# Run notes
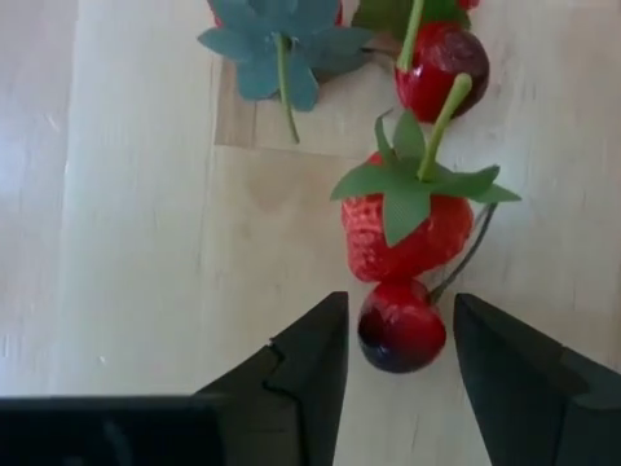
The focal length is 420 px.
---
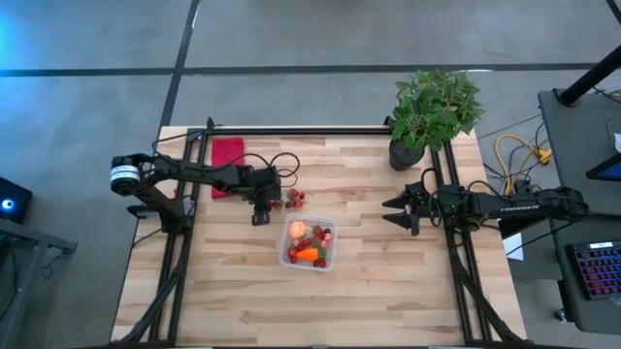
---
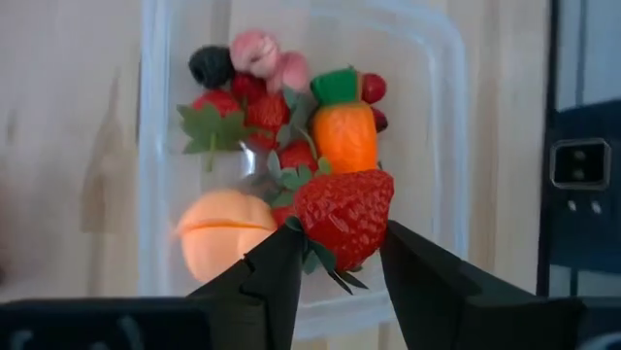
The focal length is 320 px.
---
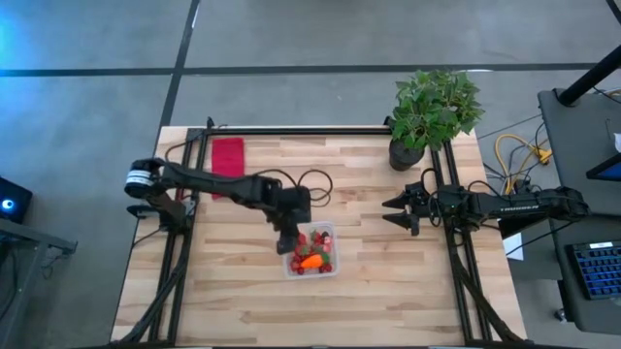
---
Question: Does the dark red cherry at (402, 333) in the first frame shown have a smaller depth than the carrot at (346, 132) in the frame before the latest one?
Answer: Yes

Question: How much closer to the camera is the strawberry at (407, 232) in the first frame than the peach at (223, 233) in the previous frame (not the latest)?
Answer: 2.7 in

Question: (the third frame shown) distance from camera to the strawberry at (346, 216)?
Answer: 3.7 in

